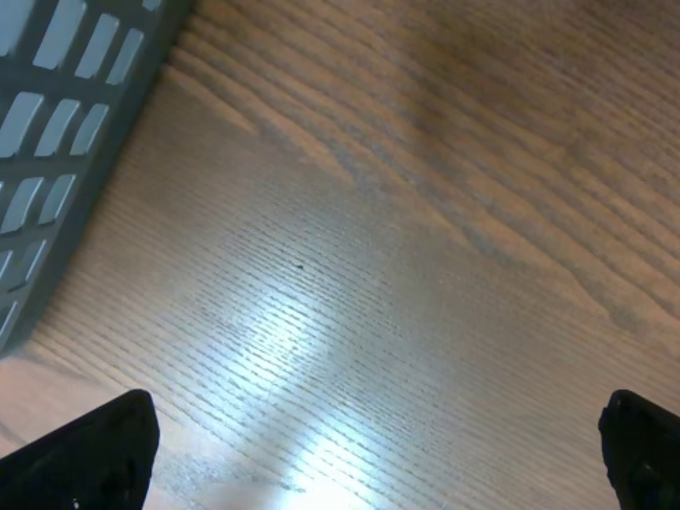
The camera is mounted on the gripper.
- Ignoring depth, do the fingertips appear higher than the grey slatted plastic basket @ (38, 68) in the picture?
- No.
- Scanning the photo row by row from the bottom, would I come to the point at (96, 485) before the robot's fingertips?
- Yes.
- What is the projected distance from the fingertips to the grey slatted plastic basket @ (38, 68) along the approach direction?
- Approx. 9.6 centimeters.
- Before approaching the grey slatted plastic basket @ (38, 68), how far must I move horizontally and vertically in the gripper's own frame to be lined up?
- Left 11.3 centimeters, up 6.1 centimeters.
